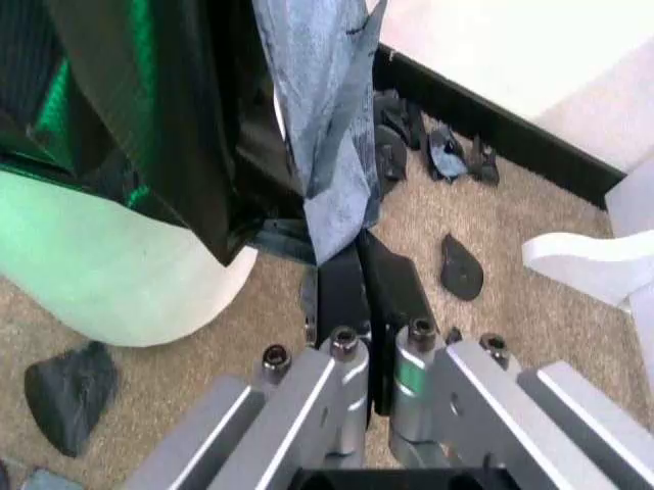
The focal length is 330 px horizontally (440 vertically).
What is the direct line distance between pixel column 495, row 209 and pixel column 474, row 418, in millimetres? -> Approx. 441 mm
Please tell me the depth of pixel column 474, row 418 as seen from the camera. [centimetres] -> Approx. 7.0 cm
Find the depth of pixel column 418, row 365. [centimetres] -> Approx. 8.5 cm
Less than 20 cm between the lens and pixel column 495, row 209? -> No
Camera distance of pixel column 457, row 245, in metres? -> Approx. 0.407 m
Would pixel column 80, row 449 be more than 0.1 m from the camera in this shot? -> Yes
